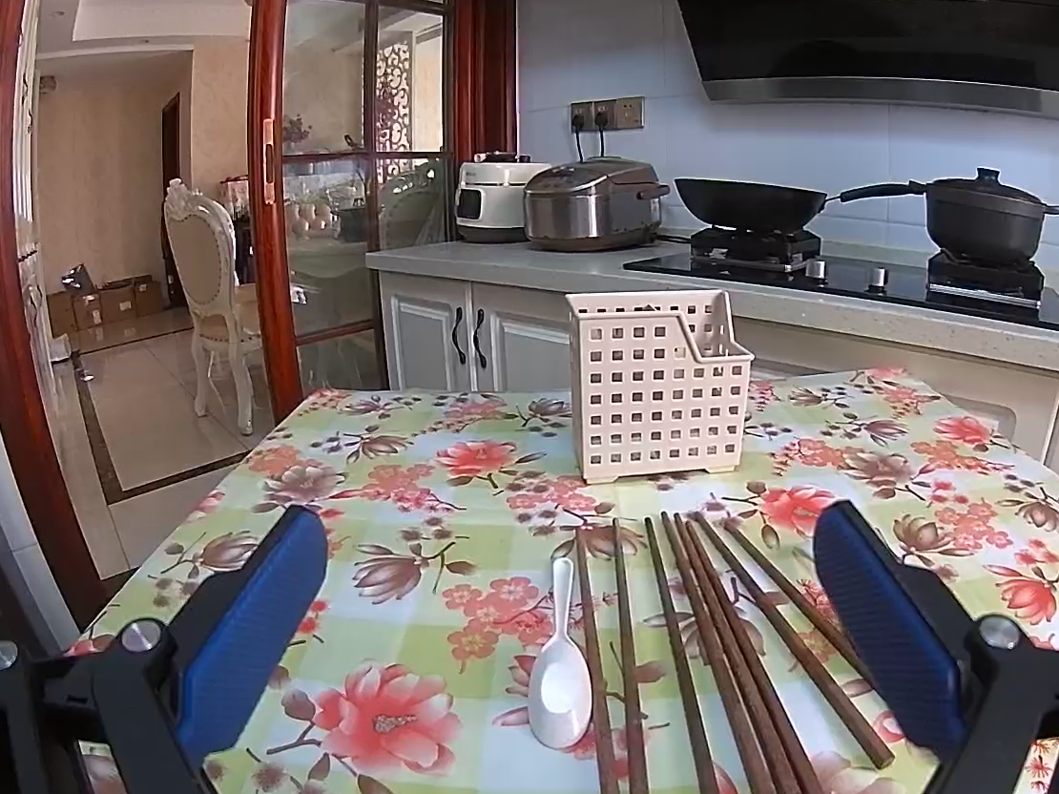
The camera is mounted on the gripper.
Say the depth of the wok located at column 751, row 199. Give it in m. Number only. Answer: 0.999
Report the depth value at the black pot located at column 989, row 214. Give it in m. Number only. Answer: 0.745
Verify: width of the cream perforated utensil holder located at column 655, row 390 > 0.3m? Answer yes or no. Answer: no
distance camera the floral tablecloth located at column 422, row 481
Give it in m. Number only. Answer: 0.493
Need depth of the white ceramic spoon located at column 562, row 681 from the camera. Give it in m. Number only. Answer: 0.256
